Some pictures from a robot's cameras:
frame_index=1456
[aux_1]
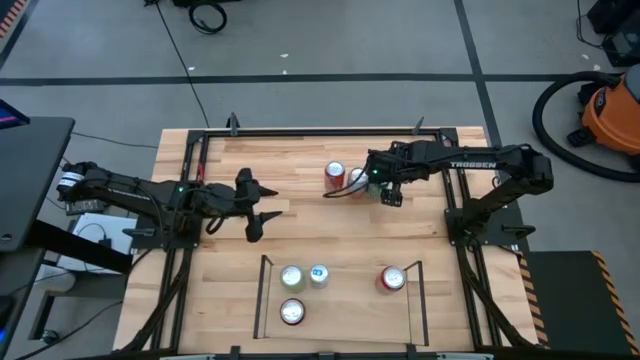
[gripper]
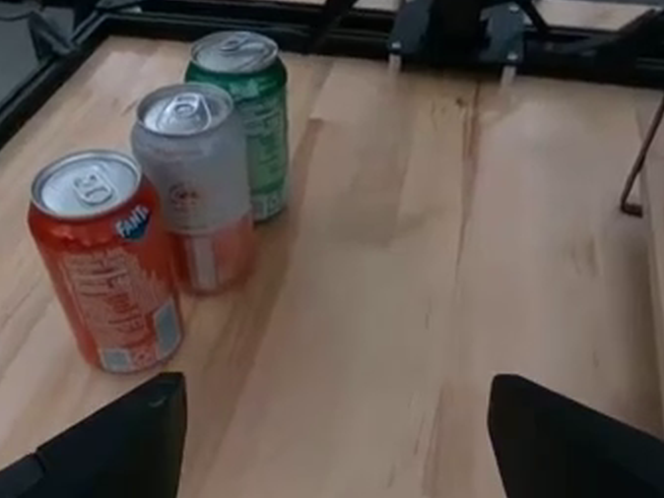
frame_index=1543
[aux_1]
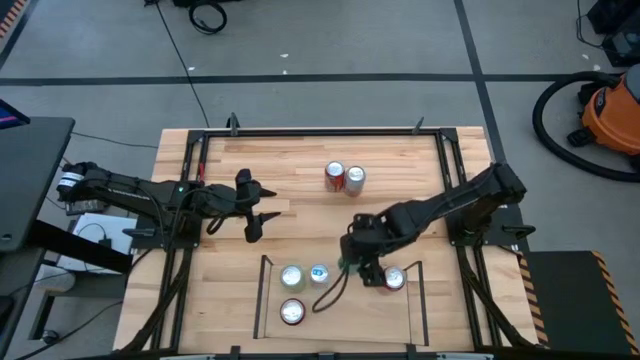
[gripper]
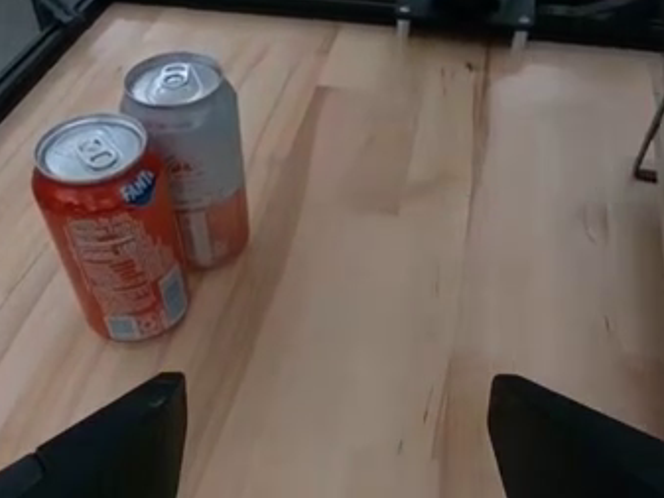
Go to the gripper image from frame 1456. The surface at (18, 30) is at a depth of 103.1 inches.
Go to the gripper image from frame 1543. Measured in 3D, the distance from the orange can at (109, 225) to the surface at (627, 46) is 20.6 inches.
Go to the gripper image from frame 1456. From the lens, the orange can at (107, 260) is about 11.8 inches away.
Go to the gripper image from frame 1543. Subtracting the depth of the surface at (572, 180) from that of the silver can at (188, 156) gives -5.2 inches.
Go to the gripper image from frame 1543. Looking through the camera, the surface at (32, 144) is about 19.9 inches away.
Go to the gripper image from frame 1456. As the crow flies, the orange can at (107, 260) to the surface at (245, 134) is 5.5 inches.
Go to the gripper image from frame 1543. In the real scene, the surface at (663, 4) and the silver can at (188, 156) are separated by 9.1 inches, point to point.
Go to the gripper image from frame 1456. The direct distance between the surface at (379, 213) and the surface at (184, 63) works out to 11.7 inches.
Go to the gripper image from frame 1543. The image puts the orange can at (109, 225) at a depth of 11.7 inches.
